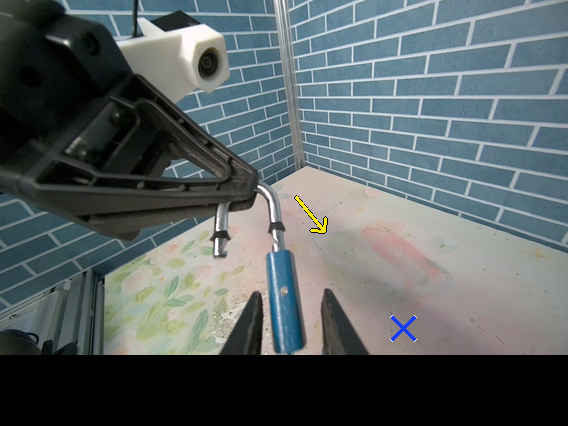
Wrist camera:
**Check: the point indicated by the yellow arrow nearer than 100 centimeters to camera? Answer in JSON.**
{"value": true}

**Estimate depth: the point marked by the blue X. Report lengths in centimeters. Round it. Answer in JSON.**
{"value_cm": 31}

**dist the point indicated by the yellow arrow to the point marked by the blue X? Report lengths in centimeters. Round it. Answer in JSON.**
{"value_cm": 24}

